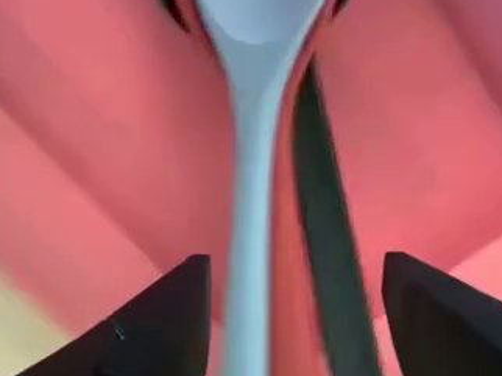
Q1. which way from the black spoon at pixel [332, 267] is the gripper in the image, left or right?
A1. left

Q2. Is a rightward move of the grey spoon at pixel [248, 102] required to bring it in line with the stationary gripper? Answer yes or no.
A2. yes

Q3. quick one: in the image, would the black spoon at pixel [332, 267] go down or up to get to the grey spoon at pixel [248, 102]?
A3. up

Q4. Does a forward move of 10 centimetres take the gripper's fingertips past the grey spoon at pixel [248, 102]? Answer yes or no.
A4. yes

